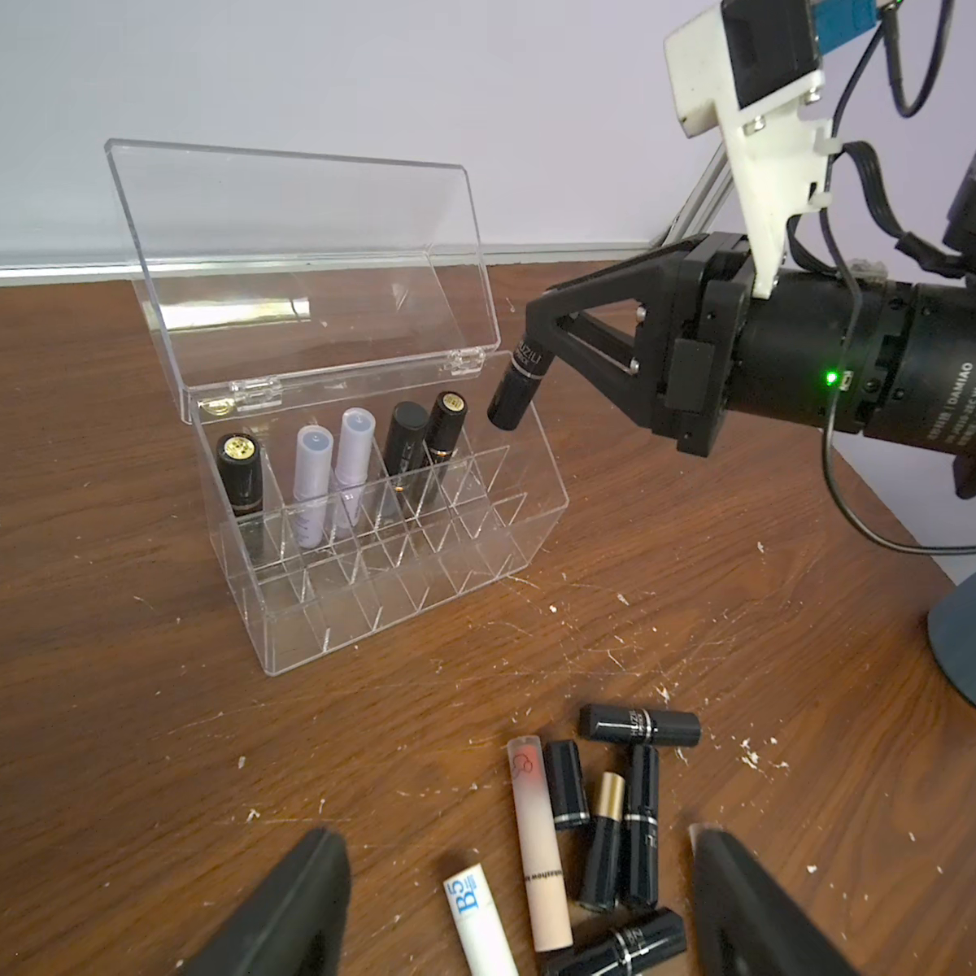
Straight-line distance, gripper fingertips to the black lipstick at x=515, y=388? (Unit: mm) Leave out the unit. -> 227
